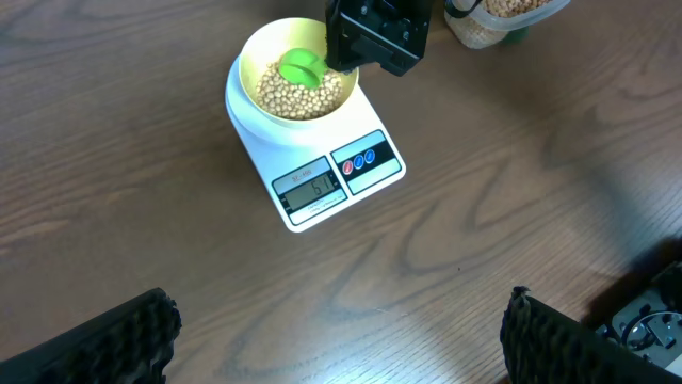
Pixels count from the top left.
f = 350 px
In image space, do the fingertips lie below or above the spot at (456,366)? Above
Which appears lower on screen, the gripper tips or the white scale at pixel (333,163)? The gripper tips
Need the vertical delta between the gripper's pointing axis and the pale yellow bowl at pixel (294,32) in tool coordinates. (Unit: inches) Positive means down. -2.5
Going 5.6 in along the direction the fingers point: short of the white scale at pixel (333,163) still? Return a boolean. True
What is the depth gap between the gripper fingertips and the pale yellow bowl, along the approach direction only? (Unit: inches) 13.1
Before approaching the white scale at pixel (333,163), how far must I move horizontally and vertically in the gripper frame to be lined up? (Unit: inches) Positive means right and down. (-0.5, 2.7)
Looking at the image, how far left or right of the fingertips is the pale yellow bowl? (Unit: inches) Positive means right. -2.1
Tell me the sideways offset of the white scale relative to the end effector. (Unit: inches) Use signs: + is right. -0.5
